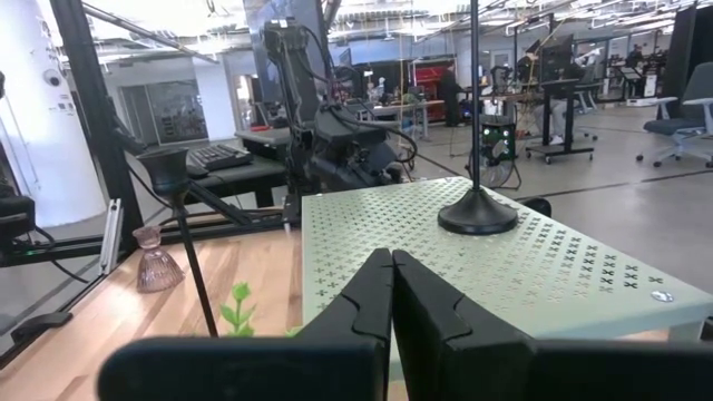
<question>Depth of the point at (618,333) from the viewer in m? Return JSON.</question>
<answer>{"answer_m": 0.18}</answer>
<question>Measured from the camera, is the point at (555,182) farther than the point at (362,167)? Return JSON.</question>
<answer>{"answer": true}</answer>
<question>I'd like the distance from the camera to the point at (487,153). Report lengths in m. Return JSON.</question>
<answer>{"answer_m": 3.85}</answer>
<question>Is it the point at (349,139) or the point at (231,116) that's closer to the camera? Return JSON.</question>
<answer>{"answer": "point at (349,139)"}</answer>
<question>I'd like the distance from the camera to the point at (214,87). Report lengths in m. Return JSON.</question>
<answer>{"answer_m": 4.37}</answer>
